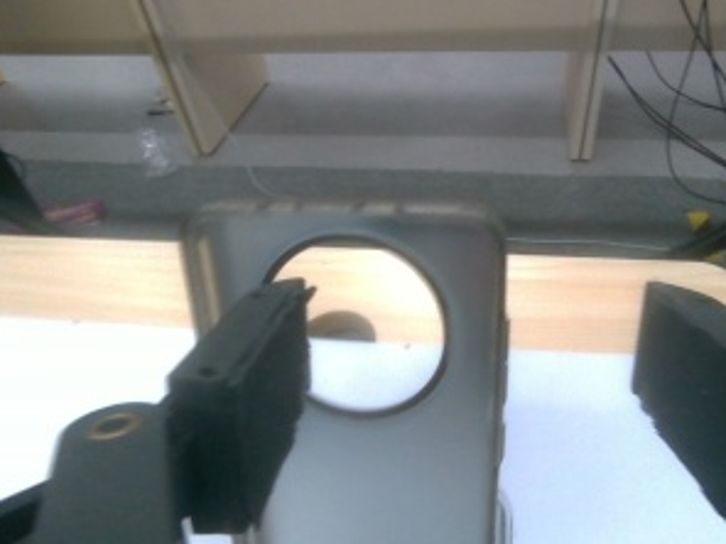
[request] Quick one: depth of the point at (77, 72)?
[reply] From where the picture was taken, the point at (77, 72) is about 2453 mm away.
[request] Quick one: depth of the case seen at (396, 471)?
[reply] From where the picture was taken, the case seen at (396, 471) is about 149 mm away.
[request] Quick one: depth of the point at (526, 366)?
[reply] From where the picture was taken, the point at (526, 366) is about 264 mm away.
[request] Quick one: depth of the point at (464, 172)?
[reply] From where the picture was taken, the point at (464, 172) is about 1552 mm away.
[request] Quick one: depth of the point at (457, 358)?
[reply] From where the picture was taken, the point at (457, 358) is about 133 mm away.
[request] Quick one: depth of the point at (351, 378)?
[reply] From where the picture was taken, the point at (351, 378) is about 273 mm away.
